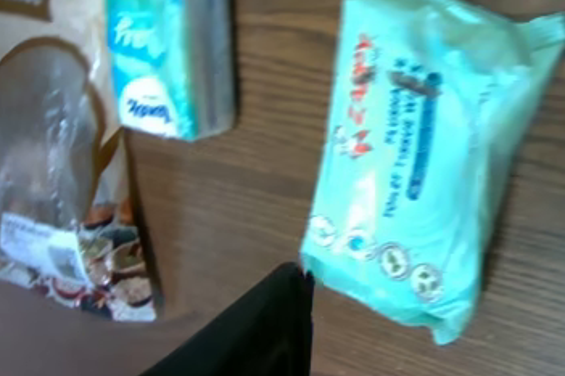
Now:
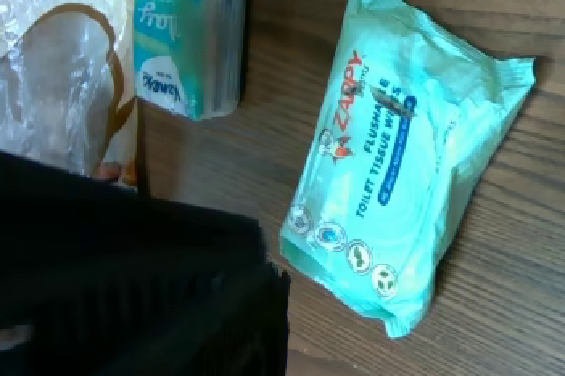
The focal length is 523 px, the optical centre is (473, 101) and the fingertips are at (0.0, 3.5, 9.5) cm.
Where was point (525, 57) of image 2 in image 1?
[551, 13]
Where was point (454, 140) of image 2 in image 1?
[488, 114]
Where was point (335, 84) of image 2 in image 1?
[344, 74]
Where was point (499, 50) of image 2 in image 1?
[520, 12]
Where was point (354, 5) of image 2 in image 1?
out of view
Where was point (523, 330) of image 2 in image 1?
out of view
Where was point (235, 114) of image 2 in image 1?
[233, 130]
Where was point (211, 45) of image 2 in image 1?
[198, 56]
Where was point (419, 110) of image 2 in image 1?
[444, 86]
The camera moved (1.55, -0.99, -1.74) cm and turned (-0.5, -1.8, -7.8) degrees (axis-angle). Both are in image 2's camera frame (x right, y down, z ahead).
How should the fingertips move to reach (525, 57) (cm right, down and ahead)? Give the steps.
Same point in image 1: (551, 13)
Lens distortion: small
Corrected for the turn = (551, 13) rotated by (0.5, 1.8, 7.8) degrees = (580, 20)
Shift in x = 580 - 525 = 55 px
Pixels from centre = 580 - 473 = 107 px
Depth = (focal length * move right - pixels from centre * move ahead) / shift = (523 * 1.55 - 107 * (-1.74)) / 55 = (810.65 - (-186.18)) / 55 = 996.83 / 55 = 18.1 cm
Right of the camera = (x - centre x) * depth / focal length = (525 - 473) * 18.1 / 523 = 1.8 cm
Down from the camera = (y - centre y) * depth / focal length = (57 - 101) * 18.1 / 523 = -1.5 cm
Offset = (right, down, depth) - fingertips = (1.8, -1.5, 18.1) - (0.0, 3.5, 9.5) = (1.8, -5.0, 8.6) cm
Between the fingers? no
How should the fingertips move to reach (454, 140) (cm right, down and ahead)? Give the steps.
Same point in image 1: (488, 114)
Lens distortion: small
Corrected for the turn = (488, 114) rotated by (0.5, 1.8, 7.8) degrees = (503, 112)
Shift in x = 503 - 454 = 49 px
Pixels from centre = 503 - 473 = 30 px
Depth = (focal length * move right - pixels from centre * move ahead) / shift = (523 * 1.55 - 30 * (-1.74)) / 49 = (810.65 - (-52.2)) / 49 = 862.85 / 49 = 17.6 cm
Right of the camera = (x - centre x) * depth / focal length = (454 - 473) * 17.6 / 523 = -0.6 cm
Down from the camera = (y - centre y) * depth / focal length = (140 - 101) * 17.6 / 523 = 1.3 cm
Offset = (right, down, depth) - fingertips = (-0.6, 1.3, 17.6) - (0.0, 3.5, 9.5) = (-0.6, -2.2, 8.1) cm
Between the fingers? no
